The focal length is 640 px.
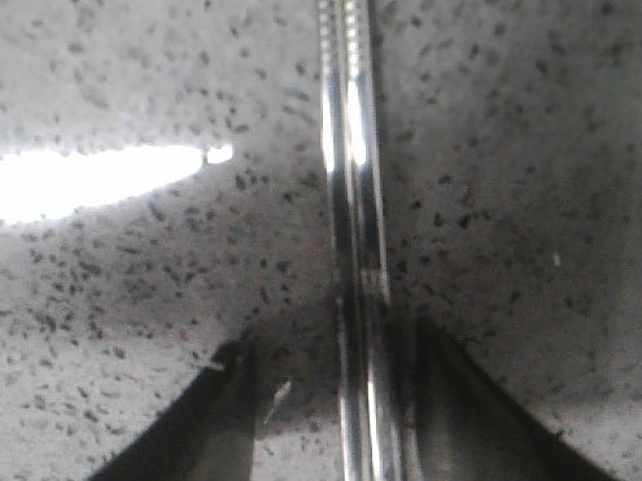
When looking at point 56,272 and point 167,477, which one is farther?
point 56,272

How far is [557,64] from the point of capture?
0.343 feet

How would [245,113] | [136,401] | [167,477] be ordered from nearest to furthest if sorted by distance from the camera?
[167,477]
[245,113]
[136,401]

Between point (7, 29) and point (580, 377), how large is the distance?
0.120 meters

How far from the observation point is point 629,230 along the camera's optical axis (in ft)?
0.378

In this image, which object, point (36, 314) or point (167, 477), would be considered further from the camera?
point (36, 314)

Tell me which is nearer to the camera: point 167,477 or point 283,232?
point 167,477

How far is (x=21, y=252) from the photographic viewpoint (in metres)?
0.115

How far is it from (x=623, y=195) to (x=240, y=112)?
0.069 metres

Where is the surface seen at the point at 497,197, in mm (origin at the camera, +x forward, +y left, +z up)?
(113, -31, 8)

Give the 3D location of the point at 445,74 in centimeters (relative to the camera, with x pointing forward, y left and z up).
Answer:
(10.5, -2.1, 2.8)

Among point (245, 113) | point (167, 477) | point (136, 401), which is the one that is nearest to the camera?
point (167, 477)

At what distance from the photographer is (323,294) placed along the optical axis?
0.391 ft

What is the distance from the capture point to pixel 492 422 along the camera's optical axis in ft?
0.276

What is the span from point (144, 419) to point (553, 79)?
99mm

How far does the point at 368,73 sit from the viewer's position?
4.11 inches

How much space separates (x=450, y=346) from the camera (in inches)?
4.24

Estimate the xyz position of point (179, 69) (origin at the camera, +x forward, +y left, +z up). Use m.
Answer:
(0.104, 0.023, 0.028)

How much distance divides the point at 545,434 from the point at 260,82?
0.068 m

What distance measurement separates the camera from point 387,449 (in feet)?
0.431

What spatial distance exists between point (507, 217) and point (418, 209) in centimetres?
1.6

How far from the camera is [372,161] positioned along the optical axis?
0.110 metres

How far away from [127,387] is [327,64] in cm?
7.2
